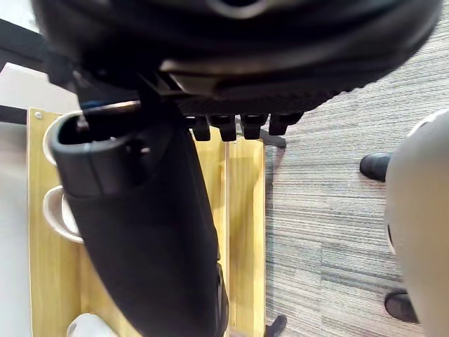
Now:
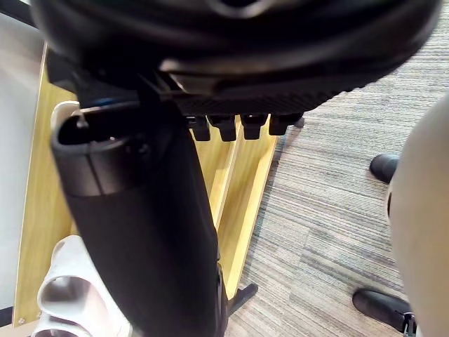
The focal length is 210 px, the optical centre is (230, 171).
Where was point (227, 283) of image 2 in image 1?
[253, 322]
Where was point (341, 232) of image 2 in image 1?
[353, 239]
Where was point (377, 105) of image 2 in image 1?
[349, 112]
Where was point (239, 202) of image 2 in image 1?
[245, 233]
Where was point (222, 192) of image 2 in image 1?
[224, 232]
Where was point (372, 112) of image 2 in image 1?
[346, 119]
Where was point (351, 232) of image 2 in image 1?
[363, 237]
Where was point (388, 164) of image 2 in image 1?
[376, 163]
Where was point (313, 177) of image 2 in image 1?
[310, 191]
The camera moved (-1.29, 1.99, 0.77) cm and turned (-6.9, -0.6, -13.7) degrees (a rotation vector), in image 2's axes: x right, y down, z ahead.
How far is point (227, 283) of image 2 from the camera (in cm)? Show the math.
Match in image 1: (253, 322)
Lens distortion: small
Corrected for the turn = (253, 322) rotated by (6.9, 0.6, 13.7) degrees = (223, 288)
Parallax in y = 288 − 283 = 5 px, too small to triangulate
Depth by eye ≈ 59.5 cm
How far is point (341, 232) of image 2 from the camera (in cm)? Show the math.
Match in image 1: (353, 239)
Lens distortion: small
Corrected for the turn = (353, 239) rotated by (6.9, 0.6, 13.7) degrees = (335, 239)
Parallax in y = 239 − 232 = 7 px, too small to triangulate
Depth by eye ≈ 53.6 cm
